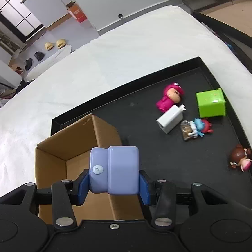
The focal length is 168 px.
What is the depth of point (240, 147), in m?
0.205
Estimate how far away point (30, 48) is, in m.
2.065
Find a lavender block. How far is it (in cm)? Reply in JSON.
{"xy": [115, 170], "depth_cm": 11.8}
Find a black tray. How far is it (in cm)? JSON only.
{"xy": [154, 142], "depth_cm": 29.3}
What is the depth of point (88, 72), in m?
0.466
